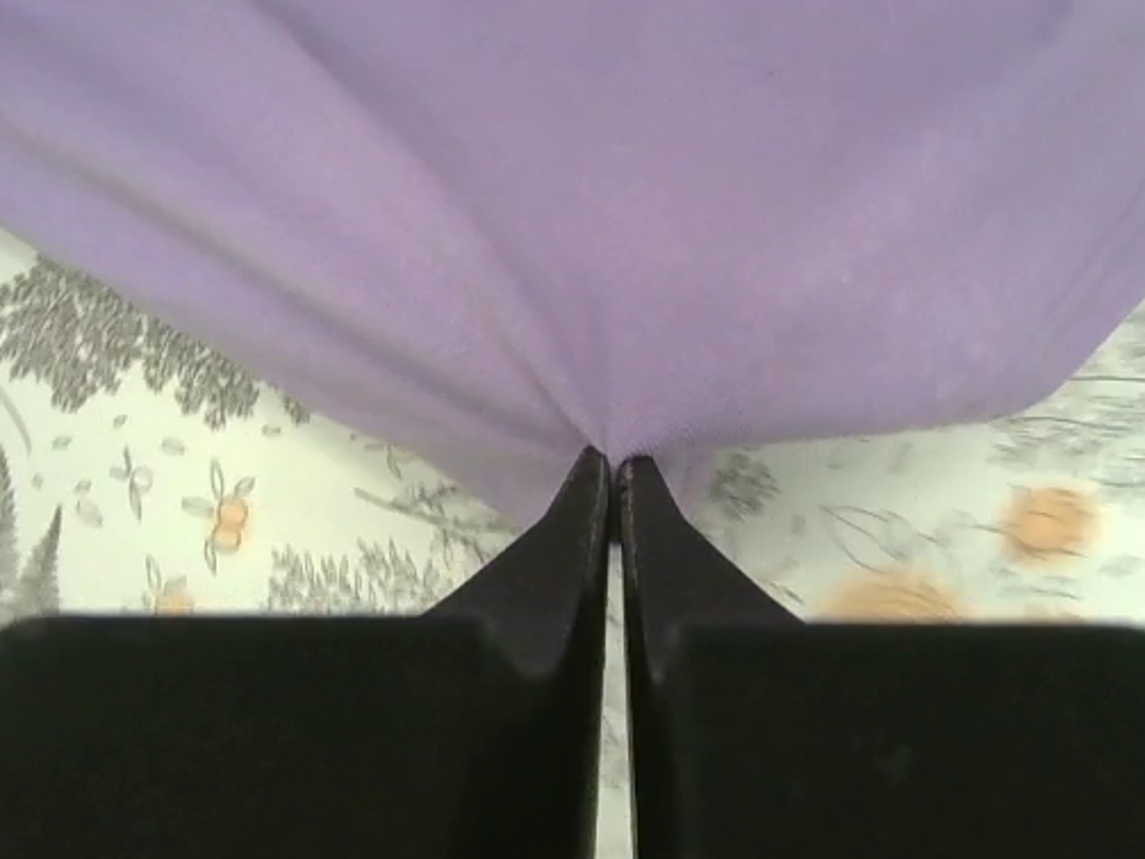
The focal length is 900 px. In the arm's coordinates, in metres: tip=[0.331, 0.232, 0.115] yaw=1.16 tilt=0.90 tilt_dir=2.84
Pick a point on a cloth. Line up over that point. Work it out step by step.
Cloth: at (624, 115)
Where the gripper would land: (658, 437)
Error right in the picture ~ -0.012 m
Error up in the picture ~ 0.085 m
Picture right, in the arm's axes = (cos(yaw), sin(yaw)) = (cos(1.16), sin(1.16)) = (0.399, 0.917)
Picture up, in the arm's axes = (-sin(yaw), cos(yaw)) = (-0.917, 0.399)
Move = error right * picture right + error up * picture up = -0.012 * (0.399, 0.917) + 0.085 * (-0.917, 0.399) = (-0.083, 0.023) m
Goal = tip + move = (0.331, 0.232) + (-0.083, 0.023) = (0.248, 0.255) m
Length of the move = sqrt((-0.083)**2 + 0.023**2) = 0.086 m
Lined up before moving (within 0.02 m)? 0.086 >= 0.02, so no
